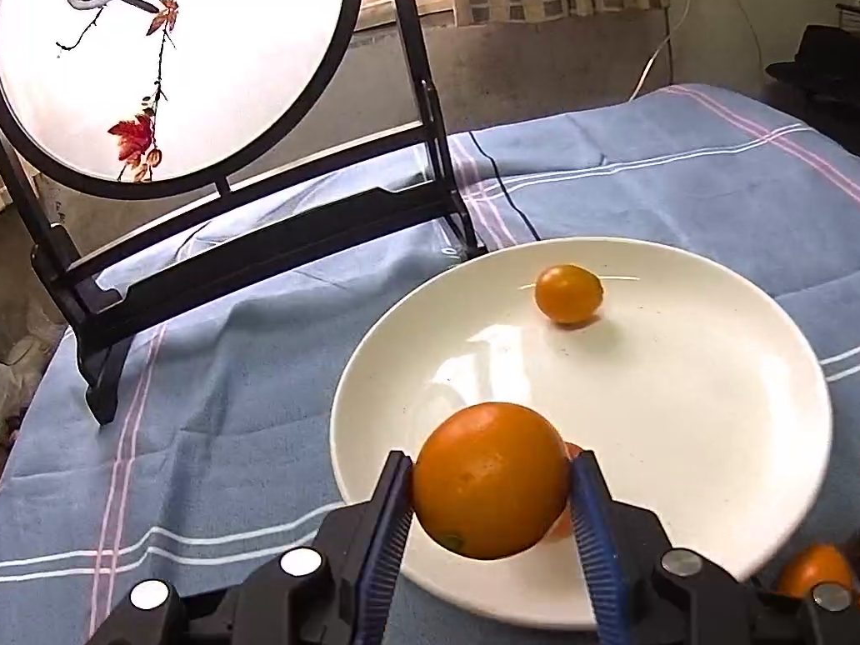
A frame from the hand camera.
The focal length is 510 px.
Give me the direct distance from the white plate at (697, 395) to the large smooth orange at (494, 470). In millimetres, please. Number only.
196
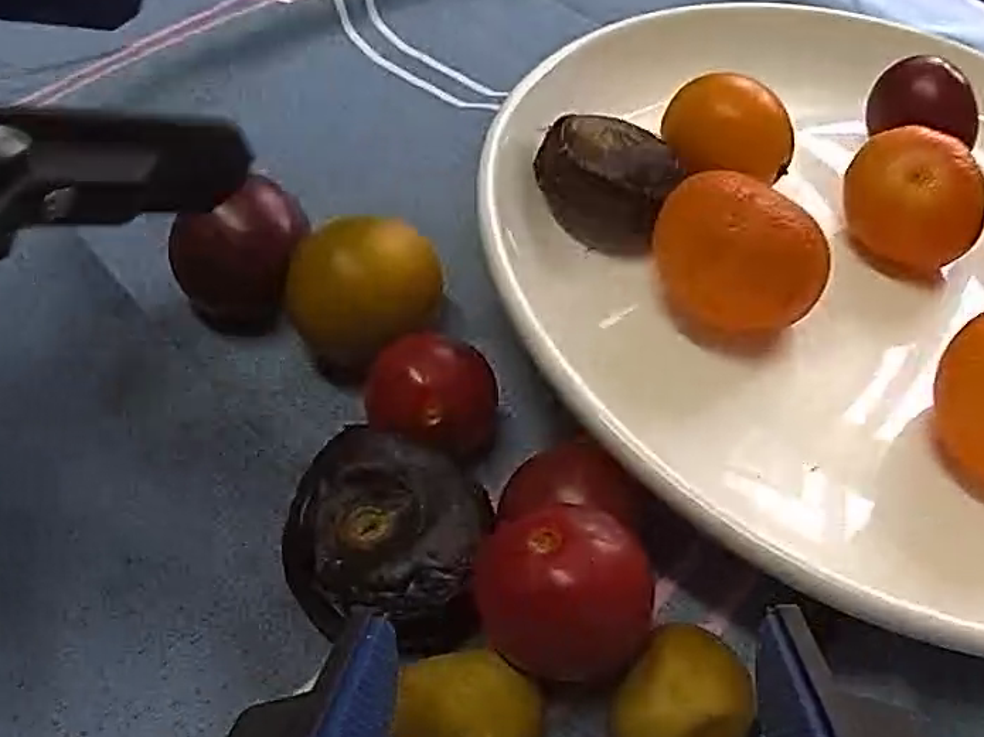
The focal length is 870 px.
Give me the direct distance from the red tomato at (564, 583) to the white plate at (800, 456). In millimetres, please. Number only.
81
